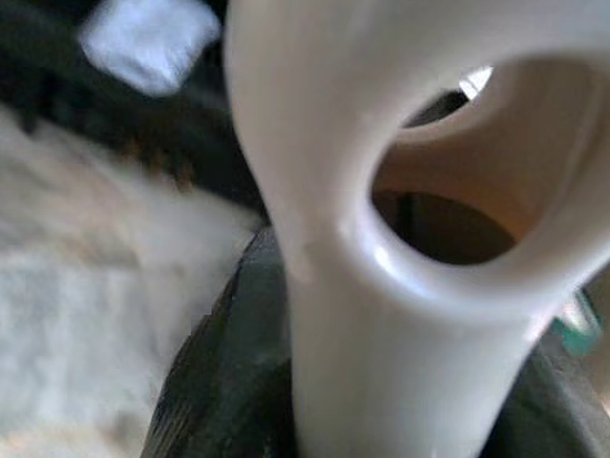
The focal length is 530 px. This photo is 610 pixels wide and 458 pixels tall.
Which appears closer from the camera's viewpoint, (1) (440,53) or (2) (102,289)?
(1) (440,53)

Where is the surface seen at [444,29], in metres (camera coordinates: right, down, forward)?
(0.012, -0.017, 0.044)

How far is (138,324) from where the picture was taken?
1.012 metres

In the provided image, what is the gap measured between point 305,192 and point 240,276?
0.081 feet

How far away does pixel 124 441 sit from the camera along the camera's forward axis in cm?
85.9

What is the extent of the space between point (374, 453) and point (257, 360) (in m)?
0.016

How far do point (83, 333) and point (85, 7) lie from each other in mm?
565

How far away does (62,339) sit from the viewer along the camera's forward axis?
925mm

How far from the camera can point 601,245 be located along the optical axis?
0.060m

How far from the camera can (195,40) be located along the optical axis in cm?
86.1

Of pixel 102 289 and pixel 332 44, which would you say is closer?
pixel 332 44

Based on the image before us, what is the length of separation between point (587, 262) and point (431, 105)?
2.7 cm

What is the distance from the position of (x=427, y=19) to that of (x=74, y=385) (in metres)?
0.969

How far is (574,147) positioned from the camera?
59mm

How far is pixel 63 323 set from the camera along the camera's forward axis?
0.948 metres

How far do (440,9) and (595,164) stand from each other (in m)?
0.029

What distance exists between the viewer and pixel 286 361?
0.061 meters

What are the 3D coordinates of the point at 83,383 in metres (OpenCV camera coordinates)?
(-0.373, 0.259, 0.891)

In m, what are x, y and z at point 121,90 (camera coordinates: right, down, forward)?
(-0.298, -0.227, 0.843)

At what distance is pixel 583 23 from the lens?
4.4 centimetres
